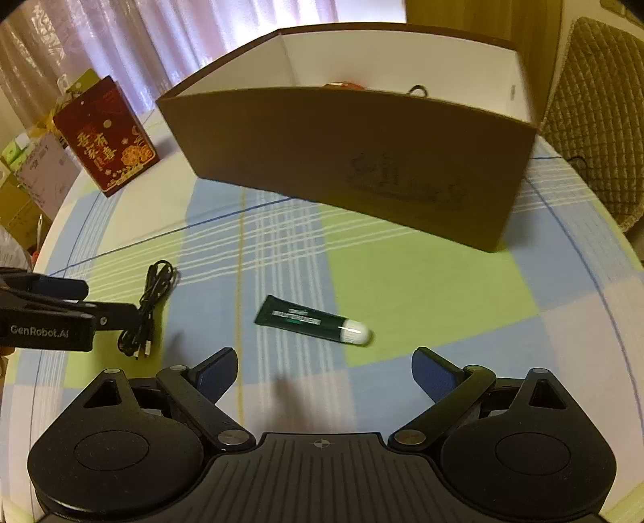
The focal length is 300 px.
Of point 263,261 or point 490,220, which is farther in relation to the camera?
point 263,261

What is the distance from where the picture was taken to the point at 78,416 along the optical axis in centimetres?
5.1

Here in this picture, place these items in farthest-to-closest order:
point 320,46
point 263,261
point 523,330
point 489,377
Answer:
point 320,46 → point 263,261 → point 523,330 → point 489,377

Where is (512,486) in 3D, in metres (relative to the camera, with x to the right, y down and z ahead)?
(0.035, 0.038, 0.037)

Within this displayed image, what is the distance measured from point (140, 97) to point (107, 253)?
1325 millimetres

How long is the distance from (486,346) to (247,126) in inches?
9.83

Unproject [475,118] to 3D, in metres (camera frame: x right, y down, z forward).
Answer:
(0.085, -0.089, 0.133)

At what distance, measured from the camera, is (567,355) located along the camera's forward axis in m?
0.16

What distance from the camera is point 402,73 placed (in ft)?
1.08

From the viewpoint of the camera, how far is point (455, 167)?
170mm

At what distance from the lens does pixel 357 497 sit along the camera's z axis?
0.137 feet

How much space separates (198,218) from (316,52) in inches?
11.98

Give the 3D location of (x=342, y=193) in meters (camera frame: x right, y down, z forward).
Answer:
(0.018, -0.073, 0.247)

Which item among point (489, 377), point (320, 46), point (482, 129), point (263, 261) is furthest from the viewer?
point (320, 46)

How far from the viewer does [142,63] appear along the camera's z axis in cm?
95.0

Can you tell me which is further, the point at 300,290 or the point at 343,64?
the point at 343,64

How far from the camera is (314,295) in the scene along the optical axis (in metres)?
0.23

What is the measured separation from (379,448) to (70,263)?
45.4 centimetres

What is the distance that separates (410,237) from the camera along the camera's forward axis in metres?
0.24

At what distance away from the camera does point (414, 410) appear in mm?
167

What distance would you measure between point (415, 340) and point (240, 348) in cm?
12.4

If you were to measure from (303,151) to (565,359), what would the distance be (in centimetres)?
25.5
